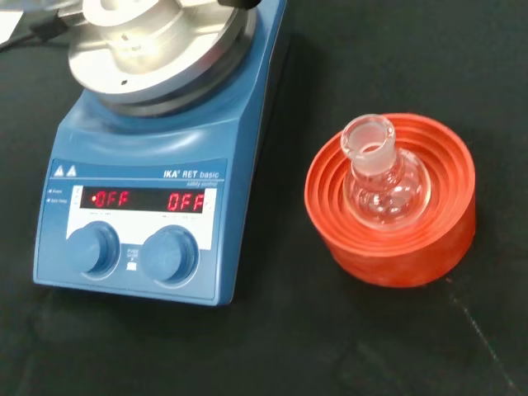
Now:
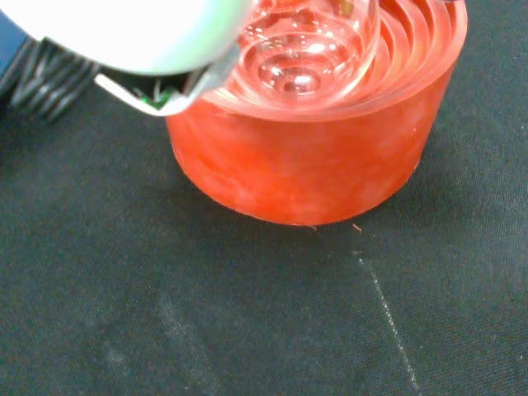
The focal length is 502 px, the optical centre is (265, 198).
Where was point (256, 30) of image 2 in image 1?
[364, 199]
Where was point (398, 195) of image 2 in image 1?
[468, 254]
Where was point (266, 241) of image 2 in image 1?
[400, 299]
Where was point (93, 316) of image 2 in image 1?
[328, 357]
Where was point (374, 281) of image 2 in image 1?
[465, 310]
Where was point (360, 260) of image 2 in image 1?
[454, 300]
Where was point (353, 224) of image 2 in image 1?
[446, 278]
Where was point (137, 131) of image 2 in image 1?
[311, 250]
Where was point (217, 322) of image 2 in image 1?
[389, 349]
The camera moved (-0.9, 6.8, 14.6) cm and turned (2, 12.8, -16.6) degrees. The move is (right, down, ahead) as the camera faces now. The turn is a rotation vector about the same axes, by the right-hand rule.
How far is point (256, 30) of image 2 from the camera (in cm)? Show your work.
Match in image 1: (364, 199)
Lens distortion: small
With the camera's turn undone = (364, 199) rotated by (-2, -12.8, 16.6) degrees = (245, 228)
Parallax in y = 228 - 30 = 198 px
Pixels from centre = 228 - 198 = 30 px
Depth = (focal length * move down - pixels from centre * move ahead) / parallax = (502 * 6.8 - 30 * 14.6) / 198 = (3413.6 - 438) / 198 = 2975.6 / 198 = 15.0 cm
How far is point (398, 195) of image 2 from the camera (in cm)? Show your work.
Match in image 1: (468, 254)
Lens distortion: small
With the camera's turn undone = (468, 254) rotated by (-2, -12.8, 16.6) degrees = (324, 305)
Parallax in y = 305 - 195 = 110 px
Pixels from centre = 305 - 198 = 107 px
Depth = (focal length * move down - pixels from centre * move ahead) / parallax = (502 * 6.8 - 107 * 14.6) / 110 = (3413.6 - 1562.2) / 110 = 1851.4 / 110 = 16.8 cm
